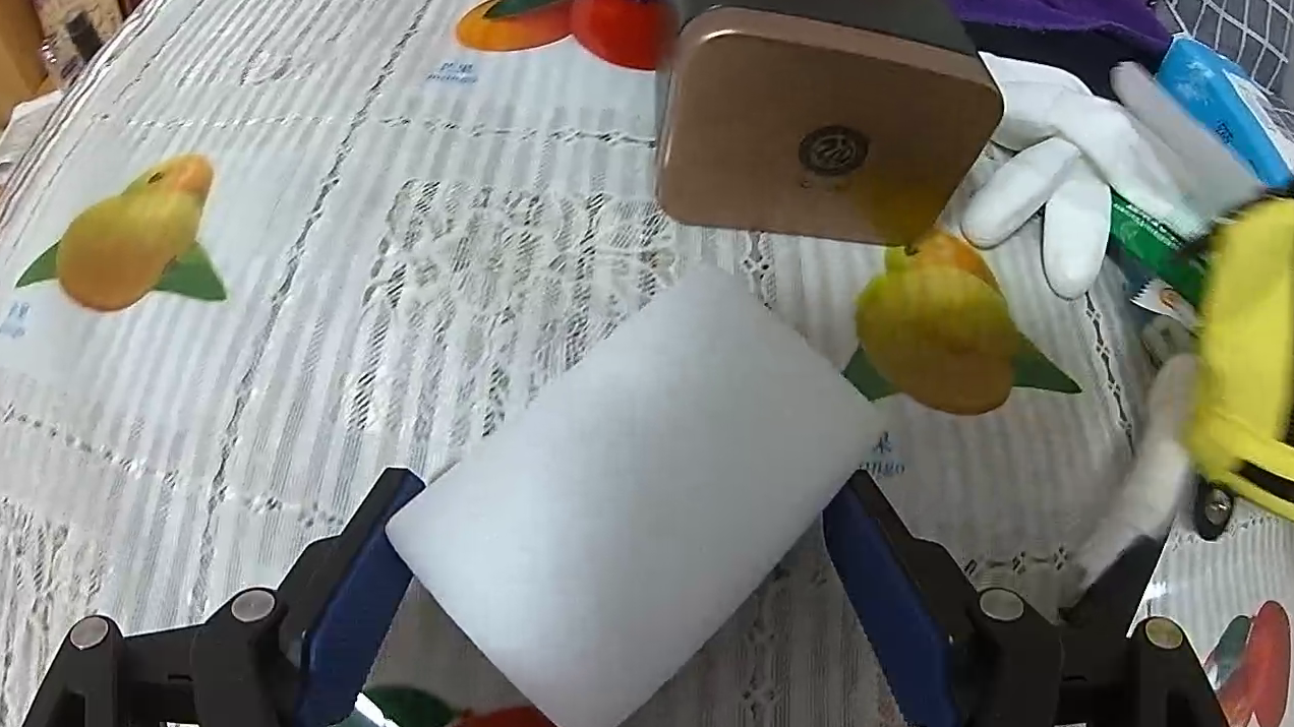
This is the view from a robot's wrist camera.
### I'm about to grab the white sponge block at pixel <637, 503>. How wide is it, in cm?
I'd say 4.7 centimetres.

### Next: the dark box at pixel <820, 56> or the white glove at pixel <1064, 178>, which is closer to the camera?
The dark box.

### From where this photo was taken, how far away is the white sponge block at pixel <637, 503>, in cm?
Maybe 9.4 centimetres.

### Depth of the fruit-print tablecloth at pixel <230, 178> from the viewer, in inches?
Approximately 6.5 inches.

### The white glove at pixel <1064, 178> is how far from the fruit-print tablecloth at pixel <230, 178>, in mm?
roughly 274 millimetres

